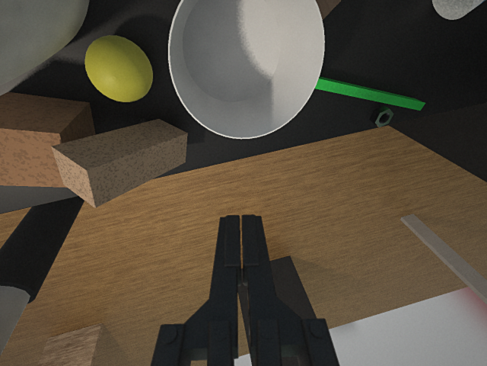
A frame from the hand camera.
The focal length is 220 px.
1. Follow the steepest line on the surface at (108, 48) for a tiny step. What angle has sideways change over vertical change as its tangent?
about 42 degrees
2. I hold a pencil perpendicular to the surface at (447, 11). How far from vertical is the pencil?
about 90 degrees
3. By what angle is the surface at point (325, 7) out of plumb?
about 90 degrees
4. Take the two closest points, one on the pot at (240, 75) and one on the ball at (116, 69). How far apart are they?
about 2.6cm
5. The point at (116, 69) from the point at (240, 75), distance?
about 12.8cm
